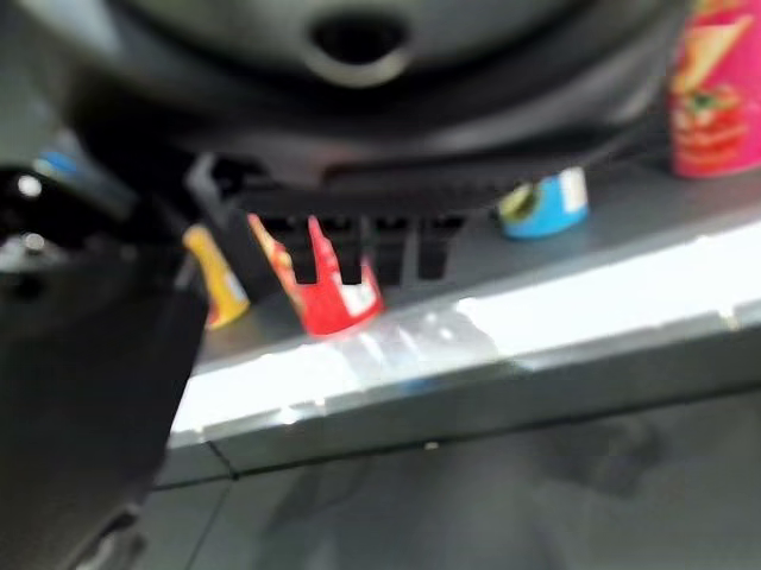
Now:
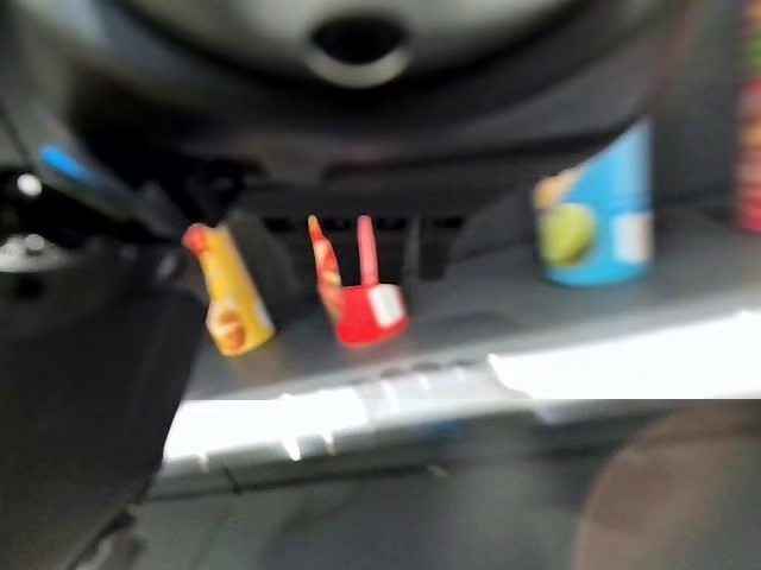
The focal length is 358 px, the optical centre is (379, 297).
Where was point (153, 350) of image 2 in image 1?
on the gripper
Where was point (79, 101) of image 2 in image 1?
on the gripper
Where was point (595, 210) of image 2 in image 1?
hidden
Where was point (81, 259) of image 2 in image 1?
on the gripper
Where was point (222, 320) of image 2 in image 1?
hidden
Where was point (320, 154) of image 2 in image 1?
on the gripper
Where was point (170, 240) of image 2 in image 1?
on the gripper
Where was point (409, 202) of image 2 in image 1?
on the gripper
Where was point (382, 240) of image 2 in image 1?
on the gripper
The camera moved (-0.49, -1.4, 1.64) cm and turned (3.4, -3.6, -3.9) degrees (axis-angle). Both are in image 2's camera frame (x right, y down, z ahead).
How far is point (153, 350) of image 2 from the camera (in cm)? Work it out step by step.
In image 1: it moves with the camera, so can't triangulate
Estimated depth ≈ 7.2 cm
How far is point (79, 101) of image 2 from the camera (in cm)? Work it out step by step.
In image 1: it moves with the camera, so can't triangulate
Estimated depth ≈ 4.7 cm
